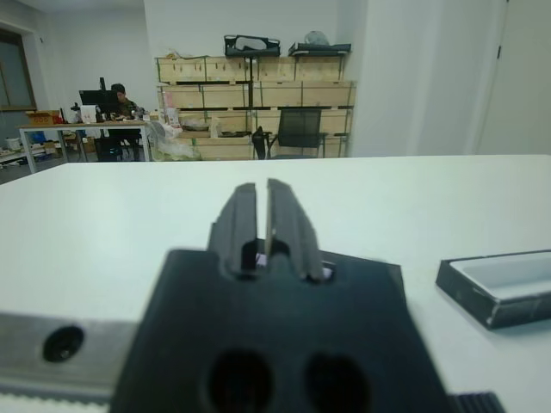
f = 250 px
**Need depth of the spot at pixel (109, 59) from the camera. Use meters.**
3.655 m

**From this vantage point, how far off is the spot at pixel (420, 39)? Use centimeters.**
240.1 cm

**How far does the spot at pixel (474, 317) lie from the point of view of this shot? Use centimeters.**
16.8 cm

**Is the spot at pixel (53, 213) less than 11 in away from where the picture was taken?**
no

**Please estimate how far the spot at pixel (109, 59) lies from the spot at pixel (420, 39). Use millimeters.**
3980 mm

